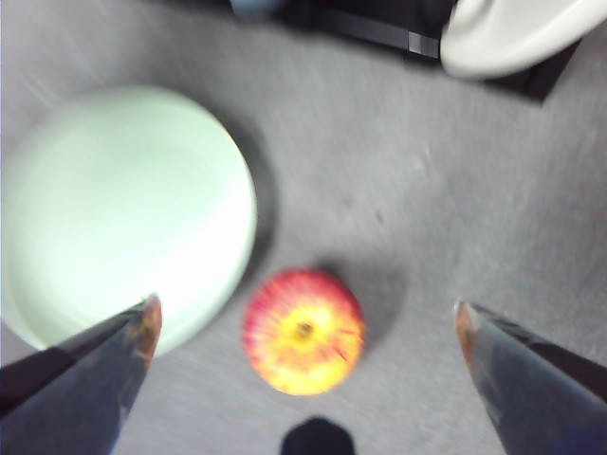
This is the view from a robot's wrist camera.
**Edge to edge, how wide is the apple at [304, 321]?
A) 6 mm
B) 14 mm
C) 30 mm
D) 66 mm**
D) 66 mm

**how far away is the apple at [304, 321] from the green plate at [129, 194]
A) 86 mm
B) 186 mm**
B) 186 mm

